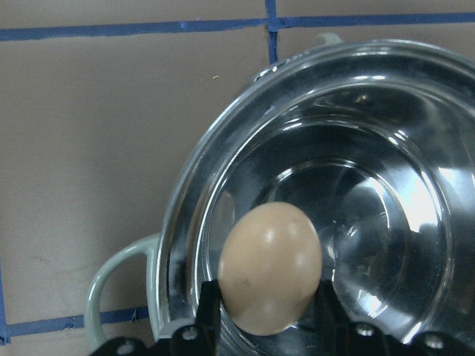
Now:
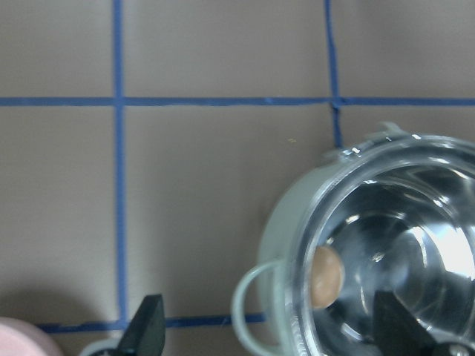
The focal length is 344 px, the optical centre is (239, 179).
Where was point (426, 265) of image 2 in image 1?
[387, 226]
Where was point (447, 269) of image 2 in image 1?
[411, 229]
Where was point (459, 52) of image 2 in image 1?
out of view
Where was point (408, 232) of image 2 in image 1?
[361, 184]
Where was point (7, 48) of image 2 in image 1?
out of view
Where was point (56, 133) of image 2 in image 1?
out of view
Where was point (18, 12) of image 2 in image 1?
out of view
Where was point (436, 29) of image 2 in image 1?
out of view
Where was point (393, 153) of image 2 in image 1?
[320, 69]
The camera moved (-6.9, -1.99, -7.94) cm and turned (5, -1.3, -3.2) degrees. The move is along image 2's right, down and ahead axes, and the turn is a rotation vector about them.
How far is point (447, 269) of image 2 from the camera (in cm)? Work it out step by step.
Match in image 1: (411, 229)
Lens distortion: small
Without the rotation = (411, 229) rotated by (-5, 1.3, 3.2) degrees = (420, 271)
Disparity in x = 420 - 447 = -27 px
Pixels from centre = 420 - 239 = 181 px
Depth = (focal length × move right - pixels from centre × move ahead) / disparity = (344 × (-6.9) - 181 × (-7.94)) / (-27) = (-2373.6 - (-1437.14)) / (-27) = -936.46 / (-27) = 34.7 cm
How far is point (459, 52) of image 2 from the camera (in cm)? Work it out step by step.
Match in image 1: out of view, so can't triangulate
Depth by eye ≈ 42.2 cm
